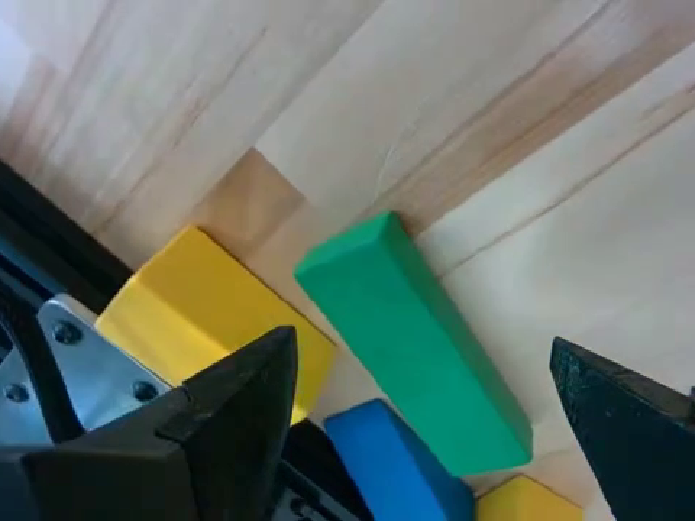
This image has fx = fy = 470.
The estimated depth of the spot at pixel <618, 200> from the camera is 105 millimeters.
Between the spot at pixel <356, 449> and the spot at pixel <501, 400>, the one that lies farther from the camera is the spot at pixel <356, 449>.
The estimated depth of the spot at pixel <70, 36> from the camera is 122 millimeters.
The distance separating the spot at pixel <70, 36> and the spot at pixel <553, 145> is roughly 122 millimeters.
